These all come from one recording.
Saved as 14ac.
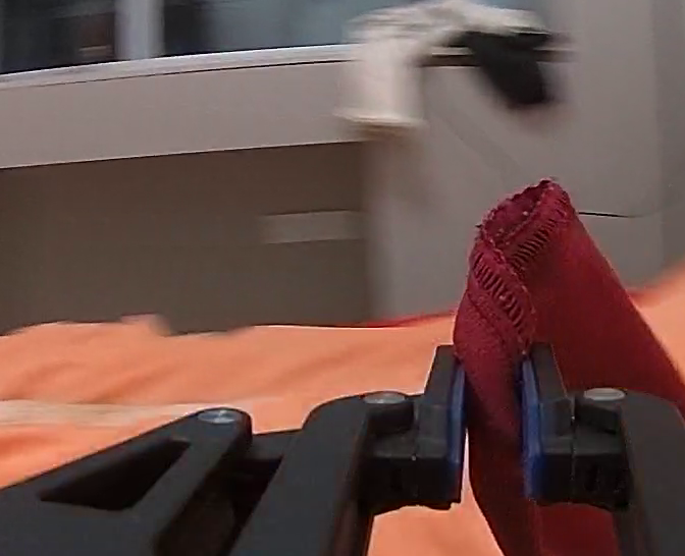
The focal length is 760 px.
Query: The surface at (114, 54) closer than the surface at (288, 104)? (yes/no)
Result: No
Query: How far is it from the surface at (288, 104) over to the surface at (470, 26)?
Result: 1.5 feet
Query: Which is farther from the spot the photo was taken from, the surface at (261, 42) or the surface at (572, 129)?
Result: The surface at (261, 42)
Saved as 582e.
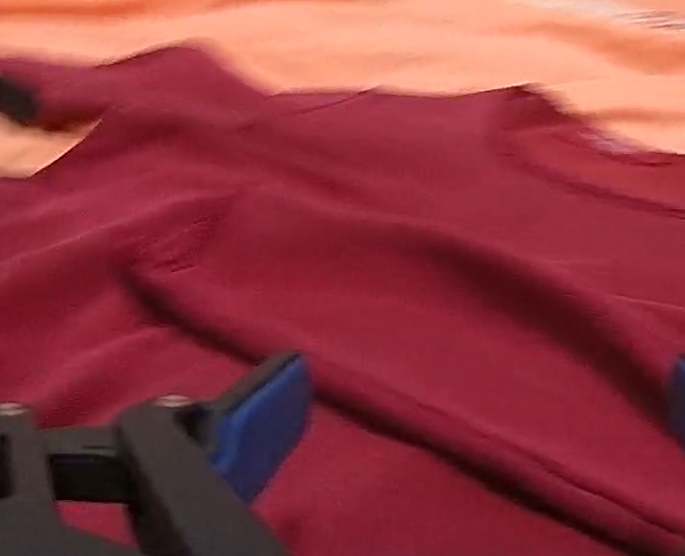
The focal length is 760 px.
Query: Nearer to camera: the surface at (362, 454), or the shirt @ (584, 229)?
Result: The surface at (362, 454)
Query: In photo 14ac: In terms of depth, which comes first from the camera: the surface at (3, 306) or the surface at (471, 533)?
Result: The surface at (471, 533)
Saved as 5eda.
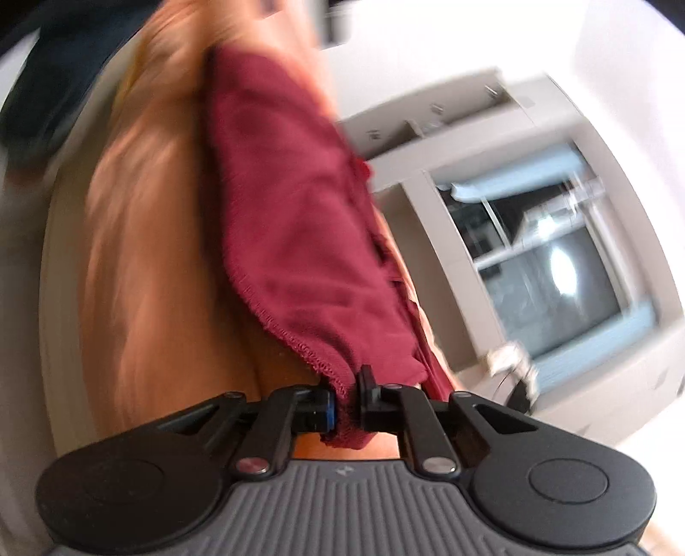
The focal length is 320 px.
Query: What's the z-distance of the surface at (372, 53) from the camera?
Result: 5.0 feet
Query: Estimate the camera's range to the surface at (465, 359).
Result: 7.5 feet
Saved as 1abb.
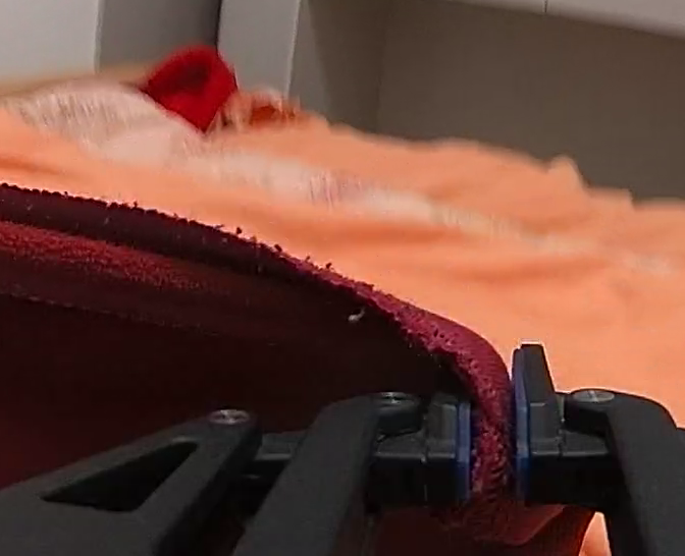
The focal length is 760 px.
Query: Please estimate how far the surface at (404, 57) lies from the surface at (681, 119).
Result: 2.9 feet
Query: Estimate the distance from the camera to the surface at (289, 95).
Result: 6.6 feet
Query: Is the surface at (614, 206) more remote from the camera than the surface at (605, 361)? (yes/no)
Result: Yes
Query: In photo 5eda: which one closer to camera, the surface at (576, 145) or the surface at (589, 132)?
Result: The surface at (589, 132)
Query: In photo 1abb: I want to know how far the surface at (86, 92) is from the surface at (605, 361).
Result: 3.1 feet
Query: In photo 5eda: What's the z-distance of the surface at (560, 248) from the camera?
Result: 8.0 feet
